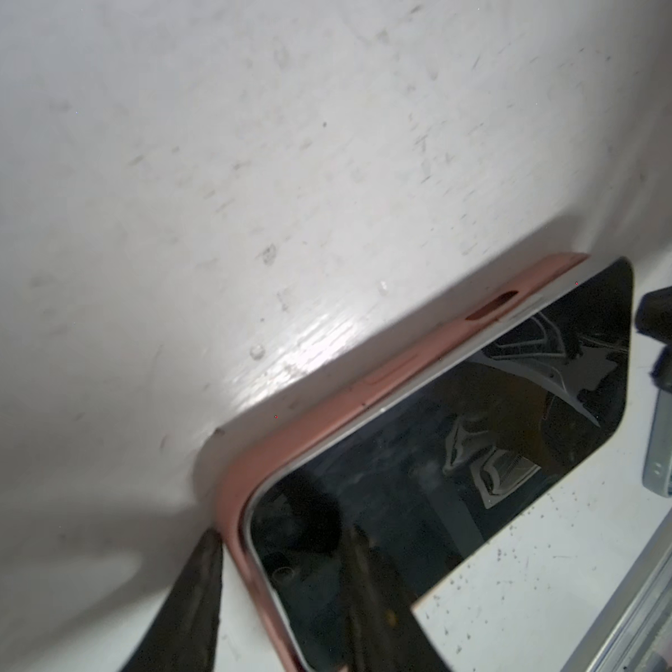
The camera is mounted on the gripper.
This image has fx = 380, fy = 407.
The depth at the salmon-pink phone case at pixel x=284, y=451 is 8.7 centimetres.
The horizontal and vertical correction to target the salmon-pink phone case at pixel x=284, y=451 is 0.2 centimetres to the right and 2.5 centimetres up.
